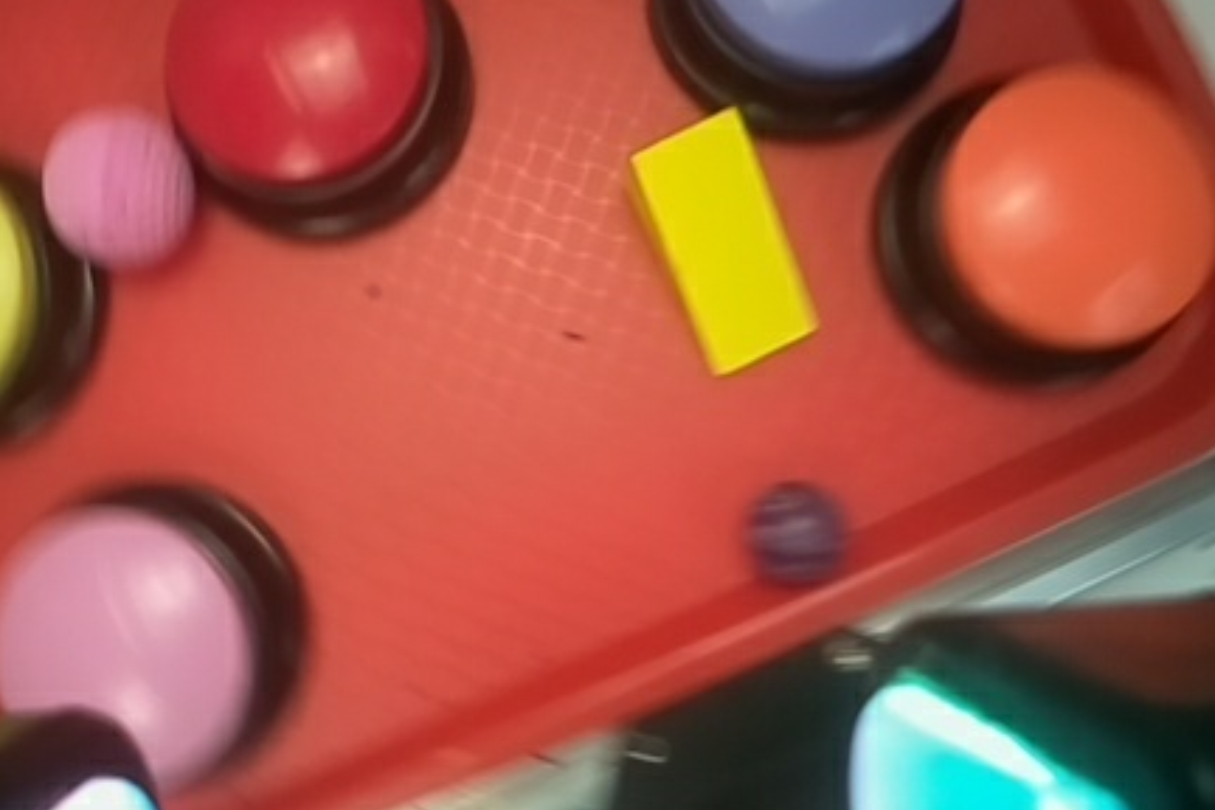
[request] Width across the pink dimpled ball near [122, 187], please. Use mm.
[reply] I'd put it at 40 mm.
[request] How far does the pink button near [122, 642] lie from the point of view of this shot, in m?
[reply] Maybe 0.234 m.
